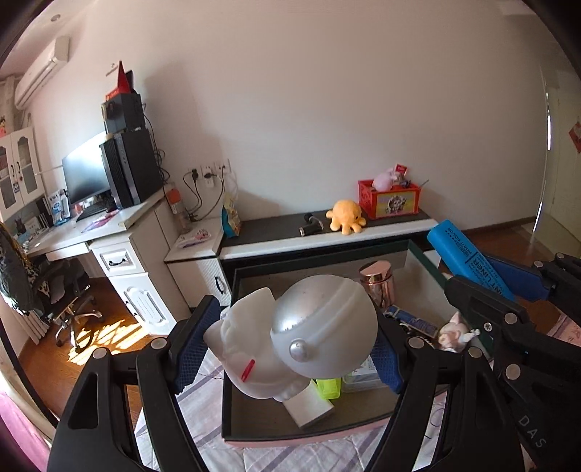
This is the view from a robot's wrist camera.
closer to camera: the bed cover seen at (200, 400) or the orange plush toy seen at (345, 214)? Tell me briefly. Pretty sure it's the bed cover.
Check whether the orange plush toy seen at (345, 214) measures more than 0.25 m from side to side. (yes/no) no
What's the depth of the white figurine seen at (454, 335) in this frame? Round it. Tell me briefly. I'd say 0.18 m.
